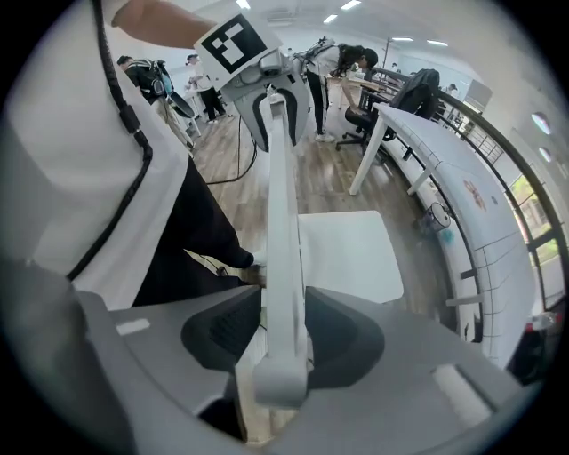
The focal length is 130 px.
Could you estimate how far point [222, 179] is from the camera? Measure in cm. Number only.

136

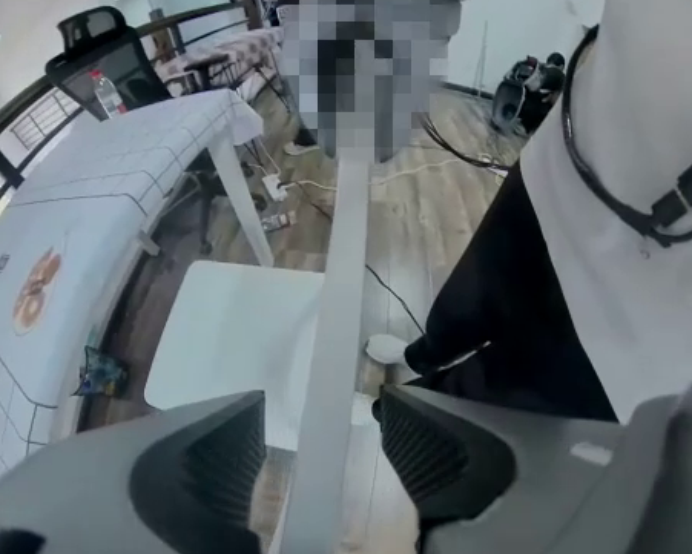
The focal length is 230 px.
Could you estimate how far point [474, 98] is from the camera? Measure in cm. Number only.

245

